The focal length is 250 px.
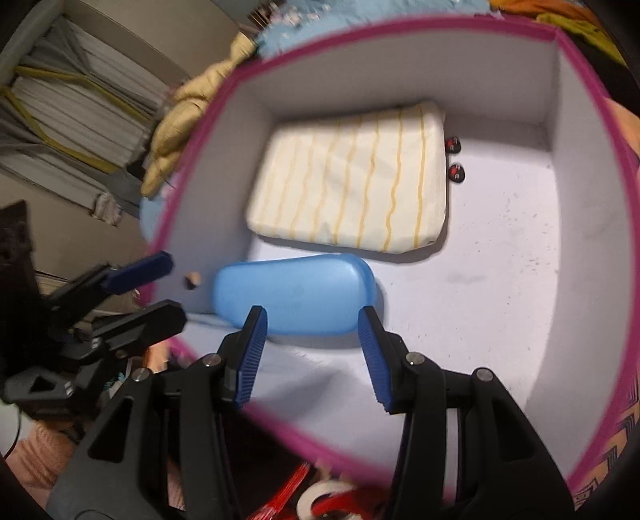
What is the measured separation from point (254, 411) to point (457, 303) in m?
0.138

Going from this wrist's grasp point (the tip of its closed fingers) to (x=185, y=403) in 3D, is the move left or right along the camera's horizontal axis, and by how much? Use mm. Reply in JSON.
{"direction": "left", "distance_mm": 38}

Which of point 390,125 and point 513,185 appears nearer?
point 513,185

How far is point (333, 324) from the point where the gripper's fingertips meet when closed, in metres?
0.028

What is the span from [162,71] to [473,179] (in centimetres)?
259.9

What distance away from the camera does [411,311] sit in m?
0.157

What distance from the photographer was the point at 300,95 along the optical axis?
0.211 meters

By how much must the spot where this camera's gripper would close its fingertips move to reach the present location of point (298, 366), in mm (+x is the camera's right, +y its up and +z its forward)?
(-10, -48, 37)

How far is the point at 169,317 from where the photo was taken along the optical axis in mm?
101

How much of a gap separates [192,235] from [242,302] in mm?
76

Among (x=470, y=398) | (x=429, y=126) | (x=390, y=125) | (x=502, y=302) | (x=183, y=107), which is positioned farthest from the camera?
(x=183, y=107)

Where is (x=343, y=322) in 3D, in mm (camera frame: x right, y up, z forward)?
(20, -45, 149)

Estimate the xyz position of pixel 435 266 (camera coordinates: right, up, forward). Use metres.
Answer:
(0.087, -0.011, 0.157)

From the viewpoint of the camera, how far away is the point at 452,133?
6.66 inches

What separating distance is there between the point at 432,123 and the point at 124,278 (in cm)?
26.0

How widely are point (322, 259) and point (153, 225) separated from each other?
0.848 m

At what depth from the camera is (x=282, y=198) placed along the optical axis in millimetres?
225

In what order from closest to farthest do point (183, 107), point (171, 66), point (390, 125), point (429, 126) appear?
point (429, 126) < point (390, 125) < point (183, 107) < point (171, 66)

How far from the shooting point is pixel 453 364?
0.131 meters

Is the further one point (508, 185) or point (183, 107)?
point (183, 107)

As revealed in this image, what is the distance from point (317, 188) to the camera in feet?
0.679

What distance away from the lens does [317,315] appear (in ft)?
0.513

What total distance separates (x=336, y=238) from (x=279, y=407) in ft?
0.414

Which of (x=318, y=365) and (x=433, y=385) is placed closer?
(x=433, y=385)

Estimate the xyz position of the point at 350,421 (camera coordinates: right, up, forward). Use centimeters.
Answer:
(1.9, -8.0, 9.5)

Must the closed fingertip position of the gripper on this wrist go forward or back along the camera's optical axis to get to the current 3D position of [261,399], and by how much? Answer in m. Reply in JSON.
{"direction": "back", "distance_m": 0.028}

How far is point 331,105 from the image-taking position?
21.5cm
